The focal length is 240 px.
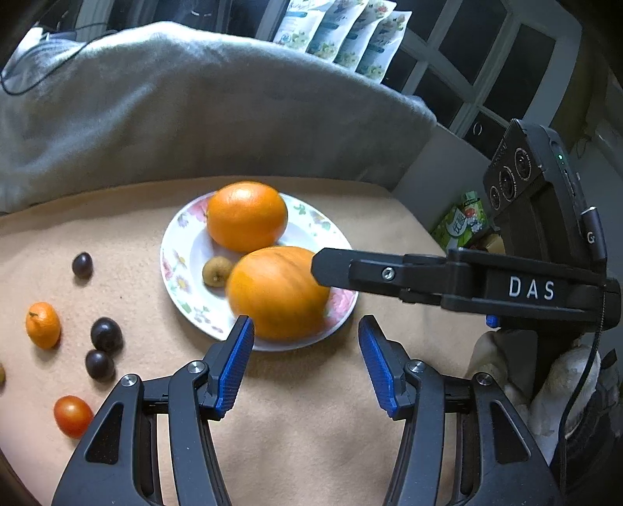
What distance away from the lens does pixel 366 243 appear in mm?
308

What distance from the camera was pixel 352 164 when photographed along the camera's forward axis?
362 millimetres

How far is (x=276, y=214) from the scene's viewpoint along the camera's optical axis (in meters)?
0.203

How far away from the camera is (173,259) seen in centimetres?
17.1

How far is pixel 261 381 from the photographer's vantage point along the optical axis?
0.157 m

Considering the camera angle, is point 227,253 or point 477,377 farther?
point 227,253

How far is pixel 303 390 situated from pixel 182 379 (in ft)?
0.388

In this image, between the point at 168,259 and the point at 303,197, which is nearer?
the point at 168,259

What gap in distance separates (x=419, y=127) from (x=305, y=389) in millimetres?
424

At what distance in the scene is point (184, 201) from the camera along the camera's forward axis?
0.790 feet

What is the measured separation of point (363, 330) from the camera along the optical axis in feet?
0.359

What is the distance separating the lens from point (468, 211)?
2.006 feet

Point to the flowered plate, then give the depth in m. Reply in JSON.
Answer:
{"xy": [171, 249], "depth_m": 0.174}

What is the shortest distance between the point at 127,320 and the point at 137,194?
14.7cm

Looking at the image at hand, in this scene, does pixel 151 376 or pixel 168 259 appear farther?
pixel 168 259

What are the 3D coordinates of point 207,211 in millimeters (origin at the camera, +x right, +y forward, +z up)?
(-87, 194, 41)

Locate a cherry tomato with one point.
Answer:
(73, 415)

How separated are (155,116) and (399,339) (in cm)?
33.1

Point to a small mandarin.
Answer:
(42, 325)

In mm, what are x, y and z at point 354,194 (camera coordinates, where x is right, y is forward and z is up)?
(78, 375, 104)

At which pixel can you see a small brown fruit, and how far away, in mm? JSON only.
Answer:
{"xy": [215, 271], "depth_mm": 182}

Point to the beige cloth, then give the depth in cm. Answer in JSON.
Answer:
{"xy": [311, 428], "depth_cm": 14.1}
